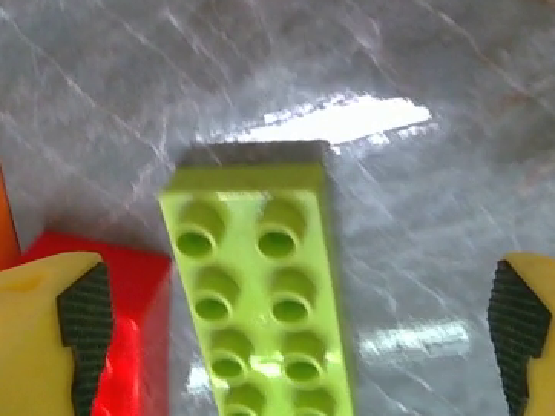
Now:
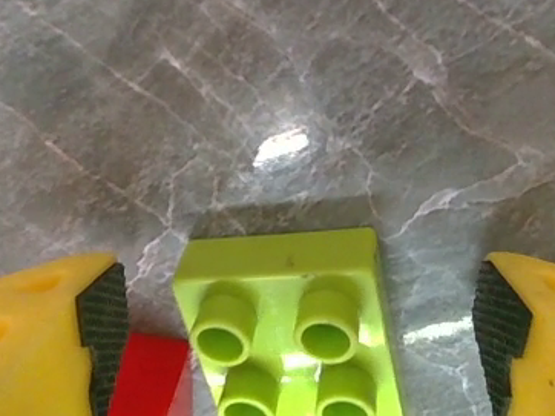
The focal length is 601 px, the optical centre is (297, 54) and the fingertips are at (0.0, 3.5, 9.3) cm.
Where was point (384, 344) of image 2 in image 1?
[325, 261]
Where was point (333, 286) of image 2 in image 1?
[287, 205]
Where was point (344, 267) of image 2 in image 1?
[296, 192]
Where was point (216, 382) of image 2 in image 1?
[191, 279]
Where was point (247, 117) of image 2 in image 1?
[228, 68]
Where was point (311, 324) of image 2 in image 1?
[267, 232]
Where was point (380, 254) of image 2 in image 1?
[327, 185]
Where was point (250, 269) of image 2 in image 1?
[222, 189]
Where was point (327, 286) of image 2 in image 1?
[282, 204]
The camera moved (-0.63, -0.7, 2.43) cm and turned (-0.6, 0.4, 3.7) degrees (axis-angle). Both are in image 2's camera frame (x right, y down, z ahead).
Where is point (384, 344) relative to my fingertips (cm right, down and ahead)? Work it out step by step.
In image 1: (325, 261)
Lens distortion: small
Corrected for the turn = (325, 261) rotated by (0.6, -0.4, -3.7) degrees = (334, 252)
Disparity in y = 252 - 344 = -92 px
Pixels from centre = 252 - 54 = 198 px
Depth = (focal length × move down - pixels from centre × move ahead) / disparity = (601 × (-0.7) - 198 × 2.43) / (-92) = (-420.7 - 481.14) / (-92) = -901.84 / (-92) = 9.8 cm
Right of the camera = (x - centre x) × depth / focal length = (384 - 297) × 9.8 / 601 = 1.4 cm
Down from the camera = (y - centre y) × depth / focal length = (344 - 54) × 9.8 / 601 = 4.7 cm
Offset = (right, down, depth) - fingertips = (1.4, 4.7, 9.8) - (0.0, 3.5, 9.3) = (1.4, 1.2, 0.5) cm
Is that point where the fingertips would close? maybe
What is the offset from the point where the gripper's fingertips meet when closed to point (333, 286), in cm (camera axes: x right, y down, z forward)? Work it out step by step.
In image 1: (287, 205)
Lens distortion: small
Corrected for the turn = (287, 205) rotated by (0.6, -0.4, -3.7) degrees = (292, 199)
Disparity in y = 199 - 286 = -87 px
Pixels from centre = 199 - 54 = 145 px
Depth = (focal length × move down - pixels from centre × move ahead) / disparity = (601 × (-0.7) - 145 × 2.43) / (-87) = (-420.7 - 352.35) / (-87) = -773.05 / (-87) = 8.9 cm
Right of the camera = (x - centre x) × depth / focal length = (333 - 297) × 8.9 / 601 = 0.5 cm
Down from the camera = (y - centre y) × depth / focal length = (286 - 54) × 8.9 / 601 = 3.4 cm
Offset = (right, down, depth) - fingertips = (0.5, 3.4, 8.9) - (0.0, 3.5, 9.3) = (0.5, -0.1, -0.4) cm
Is that point where the fingertips would close? yes
